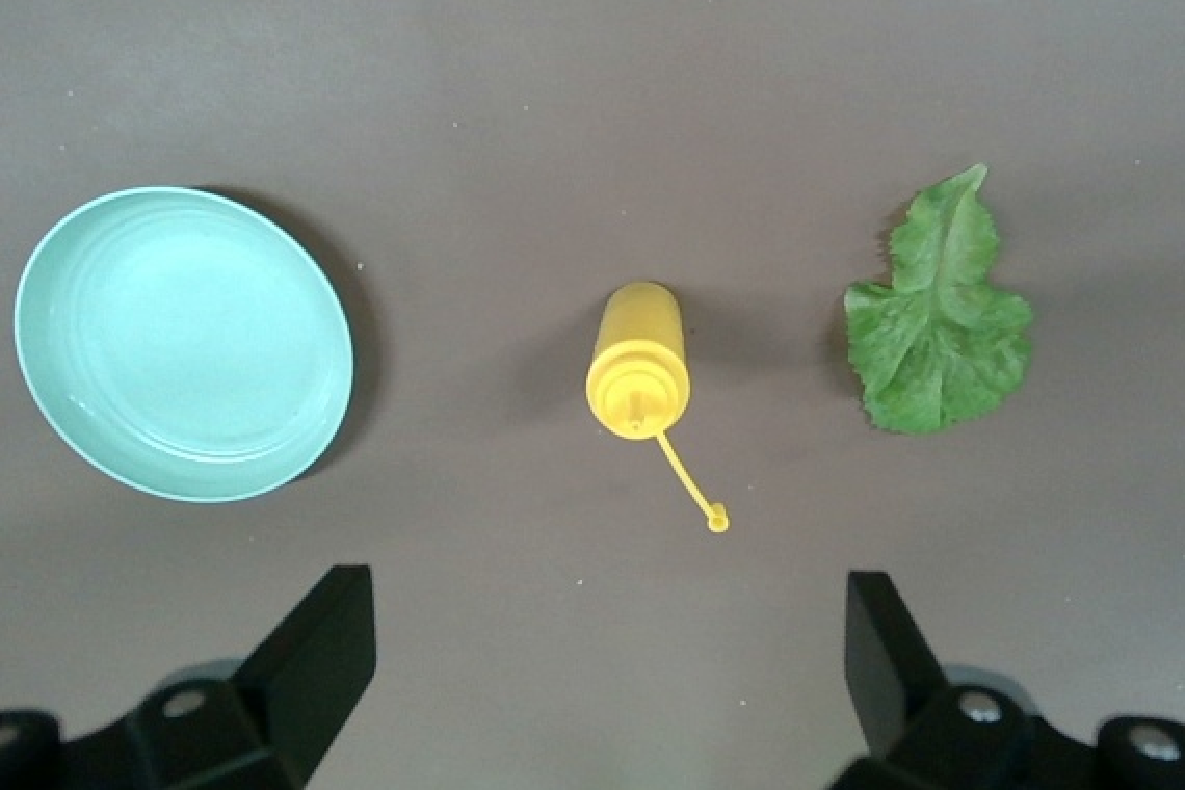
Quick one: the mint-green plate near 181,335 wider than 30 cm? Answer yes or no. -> No
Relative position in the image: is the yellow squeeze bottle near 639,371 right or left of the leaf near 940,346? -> left
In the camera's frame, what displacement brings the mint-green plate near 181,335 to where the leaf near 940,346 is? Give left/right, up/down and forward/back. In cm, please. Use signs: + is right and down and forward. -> (47.2, 0.7, 0.6)
